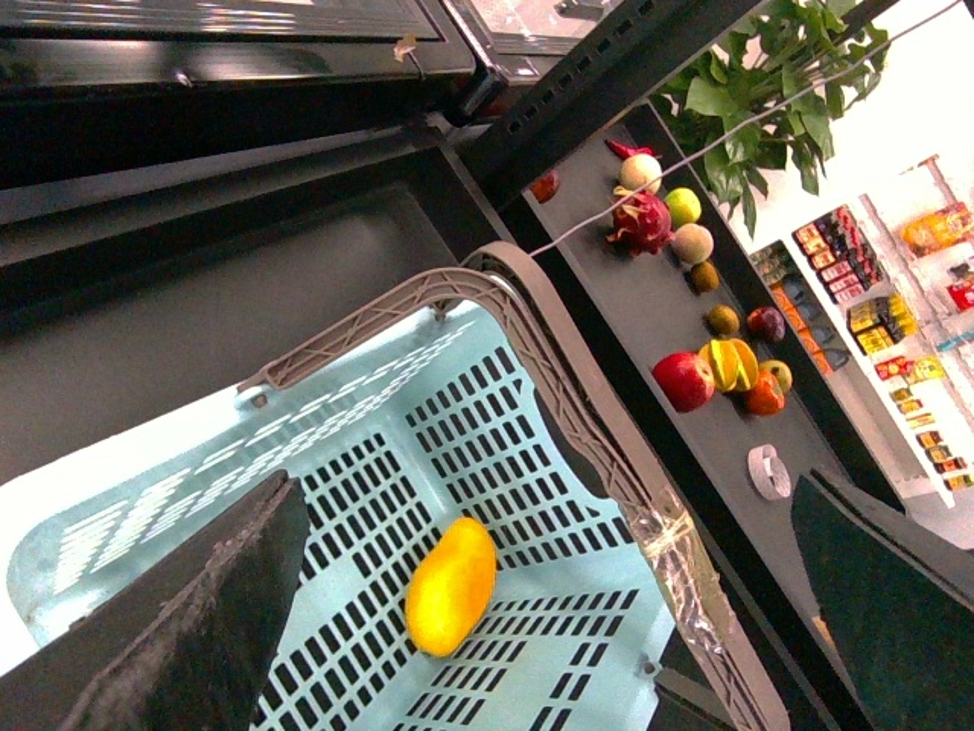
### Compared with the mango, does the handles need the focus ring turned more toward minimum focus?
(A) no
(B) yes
(B) yes

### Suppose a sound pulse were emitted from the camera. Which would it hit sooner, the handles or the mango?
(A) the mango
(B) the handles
(B) the handles

